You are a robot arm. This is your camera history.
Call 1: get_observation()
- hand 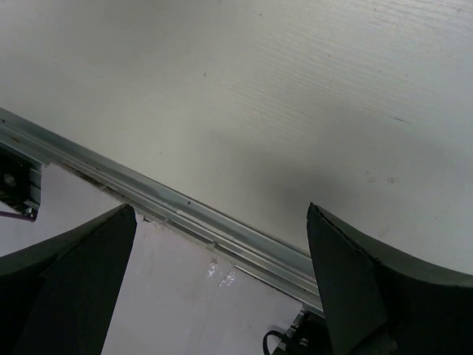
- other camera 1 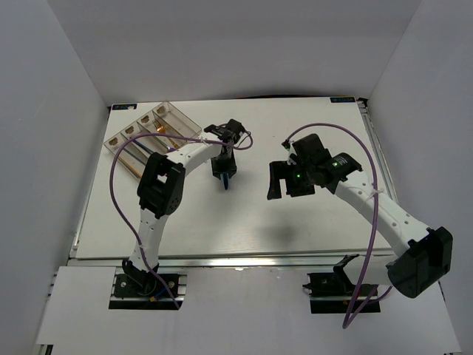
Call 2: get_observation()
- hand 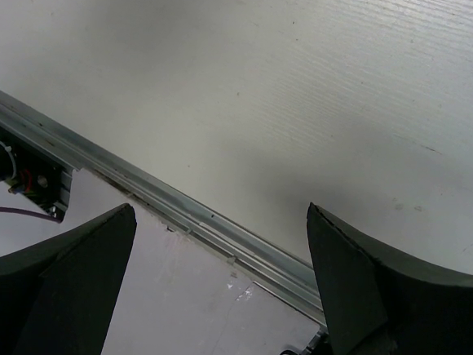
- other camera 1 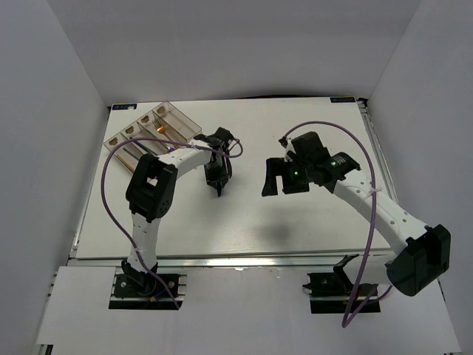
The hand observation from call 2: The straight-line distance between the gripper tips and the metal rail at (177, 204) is 10.1 in.
